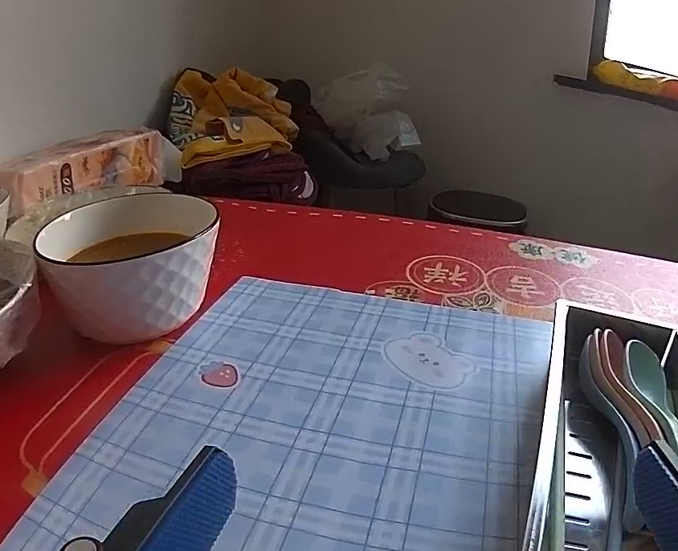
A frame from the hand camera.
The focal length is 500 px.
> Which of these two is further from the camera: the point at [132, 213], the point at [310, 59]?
The point at [310, 59], by depth.
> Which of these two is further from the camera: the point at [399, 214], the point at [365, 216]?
The point at [399, 214], by depth.
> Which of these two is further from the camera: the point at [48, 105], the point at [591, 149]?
The point at [591, 149], by depth.
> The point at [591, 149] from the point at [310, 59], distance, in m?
Close to 0.758 m.
